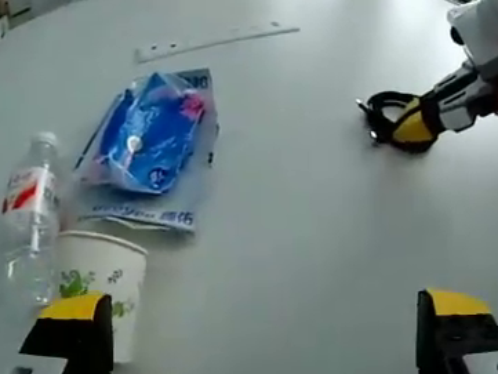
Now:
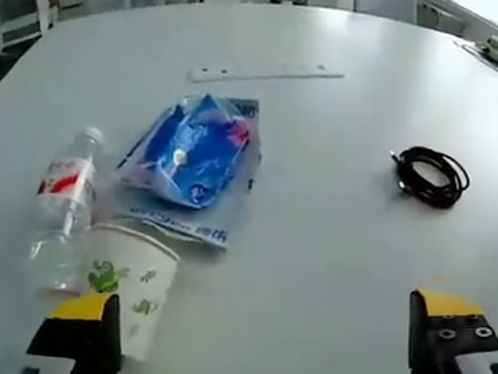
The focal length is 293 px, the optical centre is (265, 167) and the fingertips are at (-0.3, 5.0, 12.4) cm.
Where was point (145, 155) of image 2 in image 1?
[100, 148]
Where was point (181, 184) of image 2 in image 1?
[138, 171]
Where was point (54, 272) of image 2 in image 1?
[32, 288]
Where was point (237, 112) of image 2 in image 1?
[188, 85]
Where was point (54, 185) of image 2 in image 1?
[15, 201]
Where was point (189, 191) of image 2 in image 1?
[148, 177]
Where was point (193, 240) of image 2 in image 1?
[159, 228]
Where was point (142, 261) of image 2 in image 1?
[108, 262]
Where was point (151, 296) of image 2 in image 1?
[122, 296]
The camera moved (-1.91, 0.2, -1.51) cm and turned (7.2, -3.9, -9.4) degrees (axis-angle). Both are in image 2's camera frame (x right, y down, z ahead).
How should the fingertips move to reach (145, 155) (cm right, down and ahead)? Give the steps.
Same point in image 1: (100, 148)
Lens distortion: too large to triangulate
Depth ≈ 26.7 cm
Right of the camera ≈ -11.6 cm
Down from the camera ≈ -1.2 cm
From the fingertips = (right, down, depth) - fingertips = (-11.6, -1.2, 26.7) - (-0.3, 5.0, 12.4) = (-11.3, -6.2, 14.3) cm
Between the fingers? no
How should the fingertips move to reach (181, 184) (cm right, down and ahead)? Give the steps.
Same point in image 1: (138, 171)
Lens distortion: too large to triangulate
Depth ≈ 26.4 cm
Right of the camera ≈ -7.8 cm
Down from the camera ≈ 1.5 cm
From the fingertips = (right, down, depth) - fingertips = (-7.8, 1.5, 26.4) - (-0.3, 5.0, 12.4) = (-7.5, -3.5, 14.0) cm
Between the fingers? no
